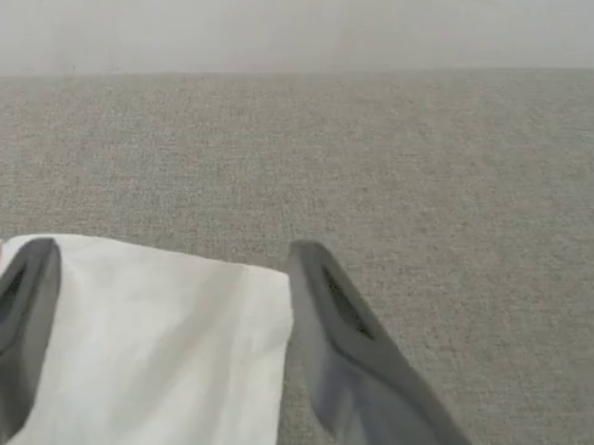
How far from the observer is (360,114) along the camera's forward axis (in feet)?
1.10

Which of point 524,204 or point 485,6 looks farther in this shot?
point 485,6

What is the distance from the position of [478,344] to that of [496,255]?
0.05 m

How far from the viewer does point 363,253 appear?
25.3 centimetres

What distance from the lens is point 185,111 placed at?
323mm

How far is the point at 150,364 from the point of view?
0.18 meters

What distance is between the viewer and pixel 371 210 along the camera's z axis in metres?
0.27

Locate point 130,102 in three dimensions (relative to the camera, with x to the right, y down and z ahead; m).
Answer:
(-0.094, -0.068, 0.329)

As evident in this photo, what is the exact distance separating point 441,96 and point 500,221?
0.11 m

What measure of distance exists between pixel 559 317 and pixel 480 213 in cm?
5.6

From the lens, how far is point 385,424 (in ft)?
0.25

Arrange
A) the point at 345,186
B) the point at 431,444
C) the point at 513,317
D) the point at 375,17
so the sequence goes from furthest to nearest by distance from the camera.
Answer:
1. the point at 375,17
2. the point at 345,186
3. the point at 513,317
4. the point at 431,444

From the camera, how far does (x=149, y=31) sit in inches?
17.75

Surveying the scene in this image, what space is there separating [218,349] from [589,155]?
0.741ft

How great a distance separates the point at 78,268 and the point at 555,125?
0.863 ft

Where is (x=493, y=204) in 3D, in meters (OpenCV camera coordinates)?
(0.085, -0.008, 0.287)

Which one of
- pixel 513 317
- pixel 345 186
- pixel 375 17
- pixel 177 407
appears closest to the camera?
pixel 177 407

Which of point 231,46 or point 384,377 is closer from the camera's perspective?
point 384,377

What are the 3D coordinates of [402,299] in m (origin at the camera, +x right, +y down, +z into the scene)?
(0.037, 0.028, 0.237)

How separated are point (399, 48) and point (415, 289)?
301 mm

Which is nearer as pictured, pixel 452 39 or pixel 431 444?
pixel 431 444

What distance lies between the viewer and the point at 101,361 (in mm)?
178

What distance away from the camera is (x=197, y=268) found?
207 millimetres
